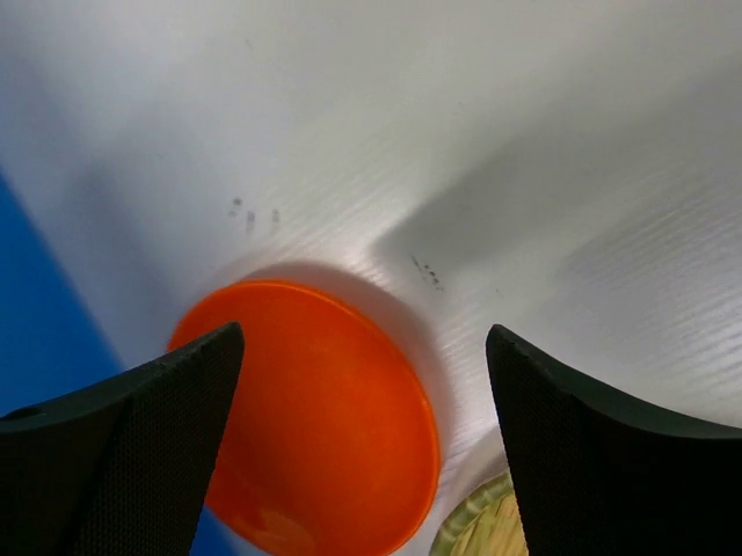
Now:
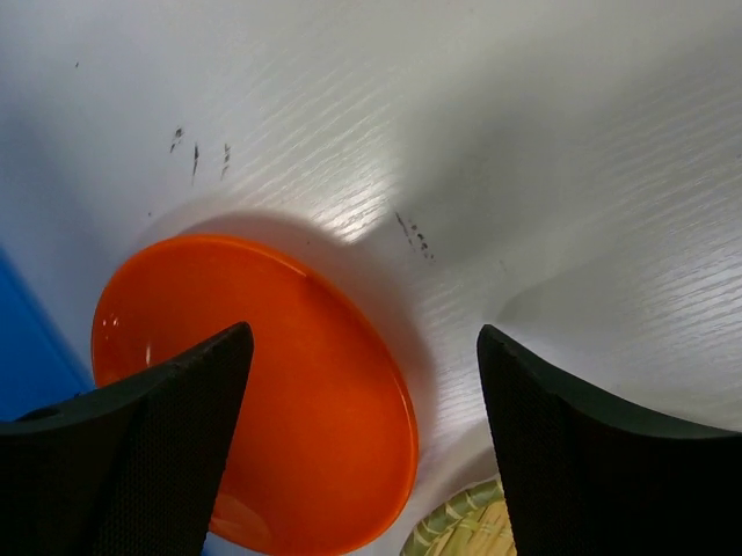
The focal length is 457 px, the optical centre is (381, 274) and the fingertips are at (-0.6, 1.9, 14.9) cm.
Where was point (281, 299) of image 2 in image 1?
[319, 328]
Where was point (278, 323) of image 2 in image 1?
[316, 349]
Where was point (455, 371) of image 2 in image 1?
[469, 386]
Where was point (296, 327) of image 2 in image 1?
[331, 351]
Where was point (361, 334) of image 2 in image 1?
[388, 355]
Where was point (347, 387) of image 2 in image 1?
[378, 403]
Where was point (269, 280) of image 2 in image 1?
[310, 313]
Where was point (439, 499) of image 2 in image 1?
[461, 498]
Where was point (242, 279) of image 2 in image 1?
[288, 313]
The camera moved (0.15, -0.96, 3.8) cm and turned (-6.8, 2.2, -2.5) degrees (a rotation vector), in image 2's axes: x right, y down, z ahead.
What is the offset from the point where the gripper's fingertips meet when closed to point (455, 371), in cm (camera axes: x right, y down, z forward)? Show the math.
Same point in image 1: (469, 386)
Lens distortion: small
With the camera's turn undone = (469, 386) rotated by (6.8, -2.2, 2.5) degrees = (446, 333)
Disparity in y = 333 - 371 = -38 px
Pixels from centre = 333 - 274 = 59 px
Depth = (focal length * move down - pixels from centre * move ahead) / disparity = (457 * (-0.96) - 59 * 3.8) / (-38) = (-438.72 - 224.2) / (-38) = -662.92 / (-38) = 17.4 cm
Right of the camera = (x - centre x) * depth / focal length = (455 - 381) * 17.4 / 457 = 2.8 cm
Down from the camera = (y - centre y) * depth / focal length = (371 - 274) * 17.4 / 457 = 3.7 cm
Offset = (right, down, depth) - fingertips = (2.8, 3.7, 17.4) - (-0.6, 1.9, 14.9) = (3.4, 1.8, 2.5) cm
Between the fingers? no
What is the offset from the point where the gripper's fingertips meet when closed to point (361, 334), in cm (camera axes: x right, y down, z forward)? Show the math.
Same point in image 1: (388, 355)
Lens distortion: small
With the camera's turn undone = (388, 355) rotated by (6.8, -2.2, 2.5) degrees = (368, 300)
Disparity in y = 300 - 334 = -34 px
Pixels from centre = 300 - 274 = 26 px
Depth = (focal length * move down - pixels from centre * move ahead) / disparity = (457 * (-0.96) - 26 * 3.8) / (-34) = (-438.72 - 98.8) / (-34) = -537.52 / (-34) = 15.8 cm
Right of the camera = (x - centre x) * depth / focal length = (361 - 381) * 15.8 / 457 = -0.7 cm
Down from the camera = (y - centre y) * depth / focal length = (334 - 274) * 15.8 / 457 = 2.1 cm
Offset = (right, down, depth) - fingertips = (-0.7, 2.1, 15.8) - (-0.6, 1.9, 14.9) = (-0.1, 0.2, 0.9) cm
Between the fingers? yes
